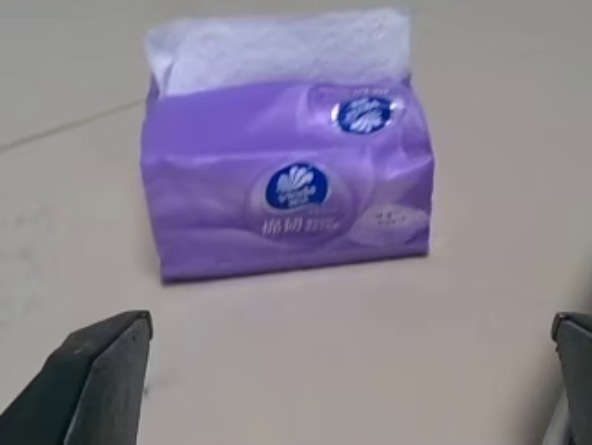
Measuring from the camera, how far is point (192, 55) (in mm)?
310

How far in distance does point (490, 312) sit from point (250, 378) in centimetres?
10.0

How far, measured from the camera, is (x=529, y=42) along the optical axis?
0.49 m

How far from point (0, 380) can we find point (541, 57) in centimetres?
37.9

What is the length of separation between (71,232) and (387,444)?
0.19m

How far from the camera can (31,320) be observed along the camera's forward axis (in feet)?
0.99

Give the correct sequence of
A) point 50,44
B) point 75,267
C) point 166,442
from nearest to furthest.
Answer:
point 166,442 < point 75,267 < point 50,44

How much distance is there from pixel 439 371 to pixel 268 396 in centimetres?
6.5

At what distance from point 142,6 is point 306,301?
0.39 metres

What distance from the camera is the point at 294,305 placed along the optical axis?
29.9cm

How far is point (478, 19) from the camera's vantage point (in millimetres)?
531

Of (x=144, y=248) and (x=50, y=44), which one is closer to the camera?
(x=144, y=248)

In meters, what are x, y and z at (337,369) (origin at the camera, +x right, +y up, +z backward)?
(0.016, -0.056, -0.268)

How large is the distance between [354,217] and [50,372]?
211mm

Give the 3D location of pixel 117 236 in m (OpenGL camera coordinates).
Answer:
(-0.086, -0.007, -0.347)

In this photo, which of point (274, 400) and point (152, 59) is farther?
point (152, 59)

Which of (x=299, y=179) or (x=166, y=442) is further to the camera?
(x=299, y=179)

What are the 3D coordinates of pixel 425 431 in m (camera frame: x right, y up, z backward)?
(0.045, -0.072, -0.242)

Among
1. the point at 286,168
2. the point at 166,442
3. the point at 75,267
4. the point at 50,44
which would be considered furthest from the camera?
the point at 50,44

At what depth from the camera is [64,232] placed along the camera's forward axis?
0.35m

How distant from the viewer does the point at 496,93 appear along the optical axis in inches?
17.22

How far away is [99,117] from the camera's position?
448mm

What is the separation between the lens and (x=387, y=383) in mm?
260
